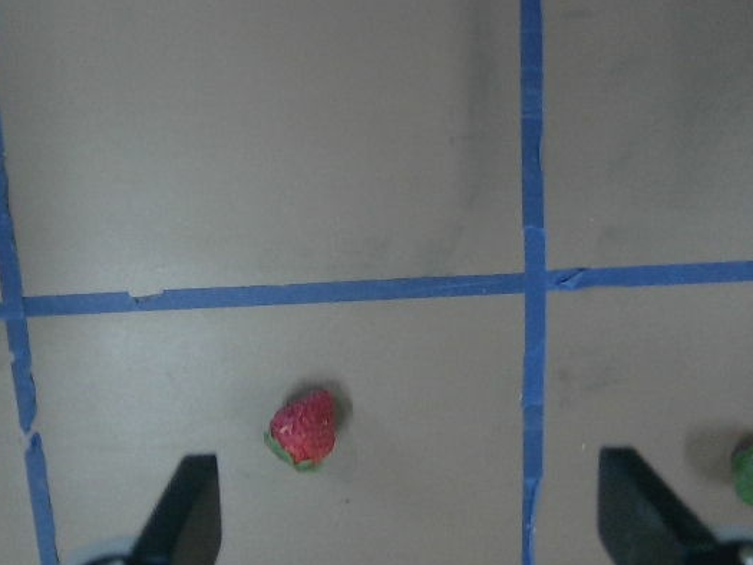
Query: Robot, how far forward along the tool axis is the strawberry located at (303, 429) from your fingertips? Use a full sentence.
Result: Counting only the direction the gripper points, the strawberry located at (303, 429) is ahead of the jaw tips by 0.131 m.
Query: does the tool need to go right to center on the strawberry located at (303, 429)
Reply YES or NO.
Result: NO
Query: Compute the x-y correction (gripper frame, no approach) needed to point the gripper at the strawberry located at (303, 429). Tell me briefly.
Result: You'd move 0.036 m to the left and 0.045 m down.
